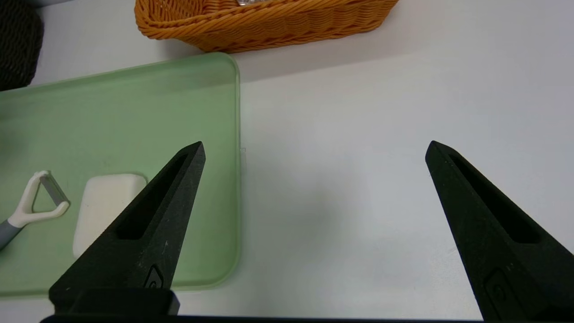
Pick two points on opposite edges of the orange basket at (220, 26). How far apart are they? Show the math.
Real size ≈ 25.8 cm
Opposite edges: (138, 26), (378, 26)
Size in the image = 378 − 138 = 240 px
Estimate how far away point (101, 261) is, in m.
0.069
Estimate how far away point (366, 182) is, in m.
0.287
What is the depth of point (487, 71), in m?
0.304
